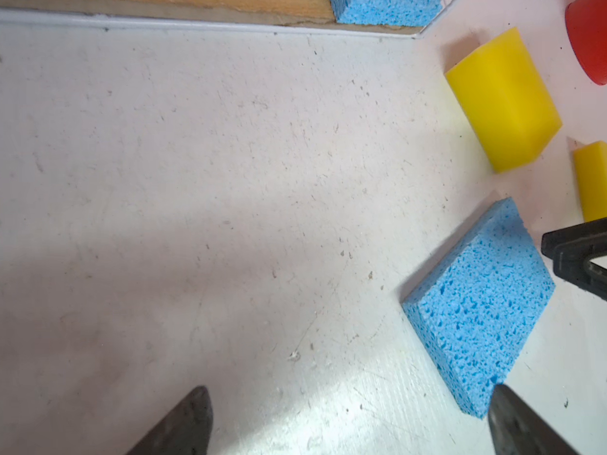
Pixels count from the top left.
Is the distance from the camera to the spot at column 272, row 95 greater than the distance to the spot at column 82, row 129? Write 1 for yes and 0 for no.
Answer: 1
which is nearer, the spot at column 229, row 31 or the spot at column 532, row 167
Answer: the spot at column 229, row 31
What's the distance between the spot at column 274, row 407 and the spot at column 532, row 167? Roughly is fine.
Answer: 27cm
Camera distance of the spot at column 274, row 407? Roughly is fine.
Answer: 14cm
The spot at column 38, row 417 closer than 20cm to the lens? Write 1 for yes and 0 for no.
Answer: 1
Range to the spot at column 162, row 135? Roughly is fine.
Answer: 15cm
Between the spot at column 82, row 129 and the spot at column 38, row 417, what's the distance? Roughly is fine.
Answer: 9cm
dist the spot at column 272, row 95 to the spot at column 229, row 31? Roughly is fine.
Answer: 3cm
